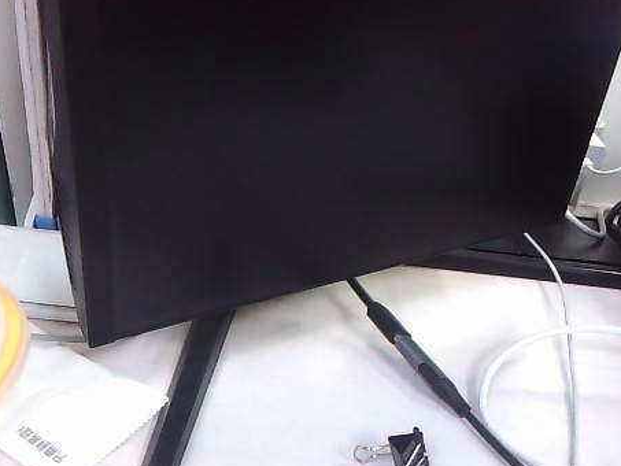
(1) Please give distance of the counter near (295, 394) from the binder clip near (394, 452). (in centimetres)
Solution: 7.4 centimetres
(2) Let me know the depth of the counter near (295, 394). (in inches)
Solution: 13.9 inches
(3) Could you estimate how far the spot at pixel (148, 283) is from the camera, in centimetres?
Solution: 30.0 centimetres
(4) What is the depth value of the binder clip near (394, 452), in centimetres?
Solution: 29.9 centimetres
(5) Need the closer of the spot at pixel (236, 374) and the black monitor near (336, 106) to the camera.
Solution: the black monitor near (336, 106)
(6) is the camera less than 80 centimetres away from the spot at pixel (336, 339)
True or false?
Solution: true
